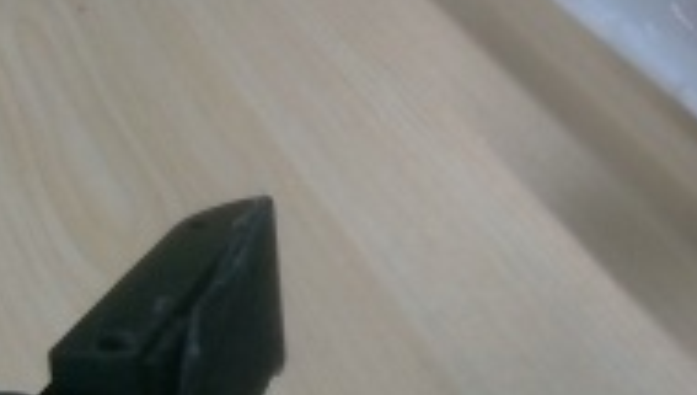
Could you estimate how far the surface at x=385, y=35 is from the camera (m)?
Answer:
roughly 0.253 m
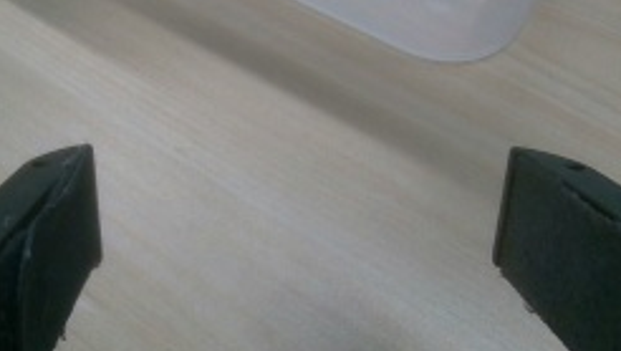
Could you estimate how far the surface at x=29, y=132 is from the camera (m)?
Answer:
roughly 0.161 m
